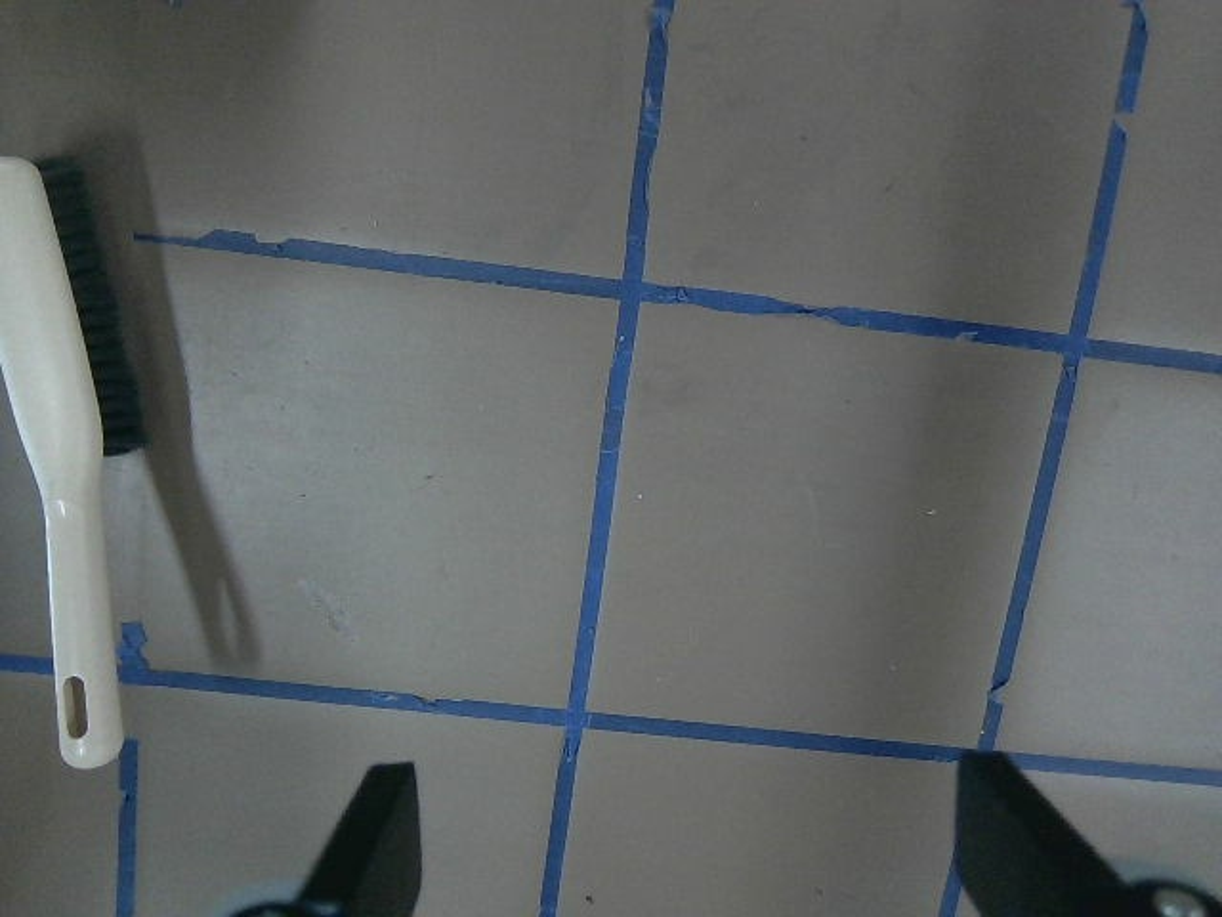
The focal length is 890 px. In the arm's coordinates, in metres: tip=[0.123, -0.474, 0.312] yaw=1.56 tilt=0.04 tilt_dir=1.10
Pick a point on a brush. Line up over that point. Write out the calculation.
Brush: at (69, 438)
Spot straight below the gripper: (618, 490)
Offset right in the image ≈ -0.255 m
Offset up in the image ≈ 0.041 m
Image right, in the arm's axes = (cos(yaw), sin(yaw)) = (cos(1.56), sin(1.56)) = (0.011, 1.000)
Image up, in the arm's axes = (-sin(yaw), cos(yaw)) = (-1.000, 0.011)
Move = offset right × image right + offset up × image up = -0.255 × (0.011, 1.000) + 0.041 × (-1.000, 0.011) = (-0.044, -0.255) m
Goal = tip + move = (0.123, -0.474) + (-0.044, -0.255) = (0.079, -0.729) m
Length of the move = √((-0.044)² + (-0.255)²) = 0.259 m
Already lined up (within 0.02 m)? 0.259 ≥ 0.02, so no
